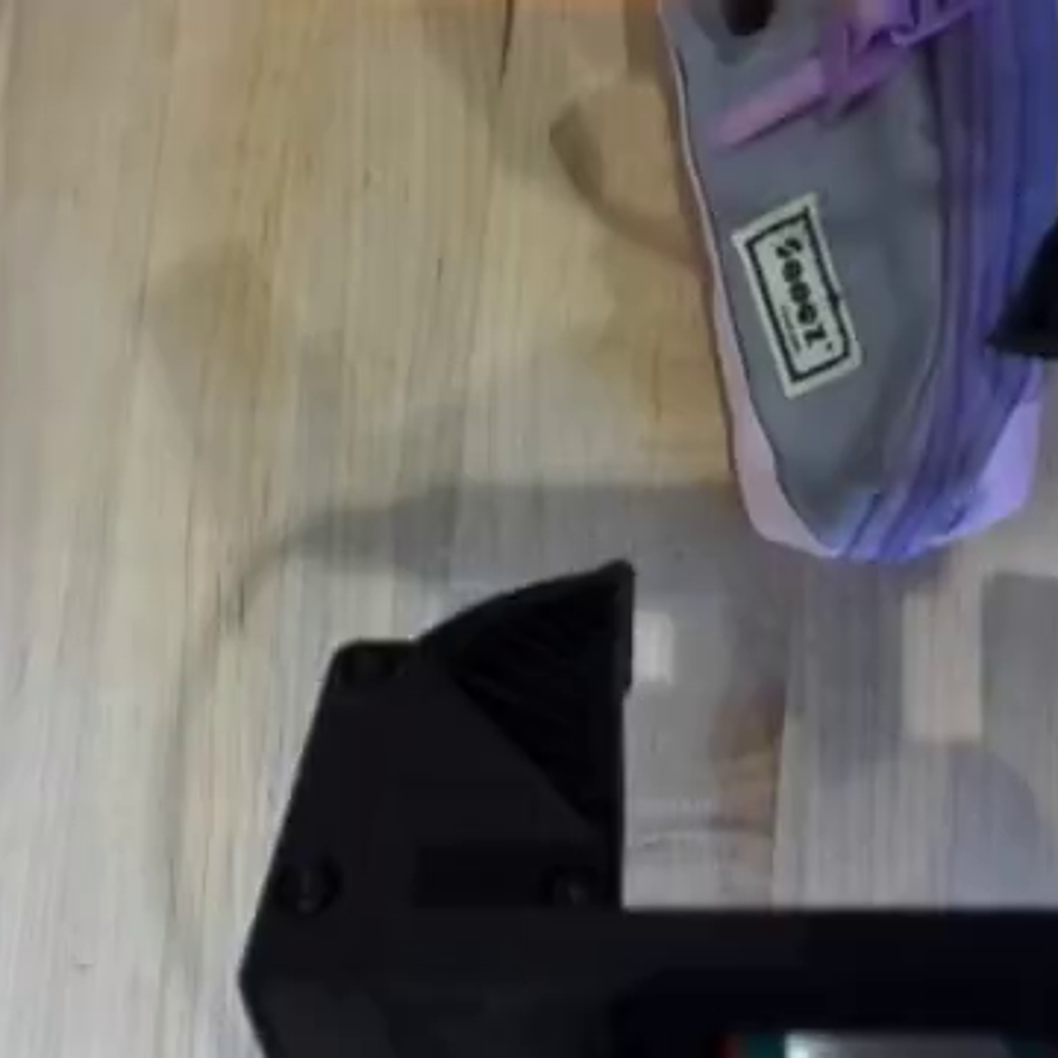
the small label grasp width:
0.019 m
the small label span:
0.039 m
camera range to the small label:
0.234 m
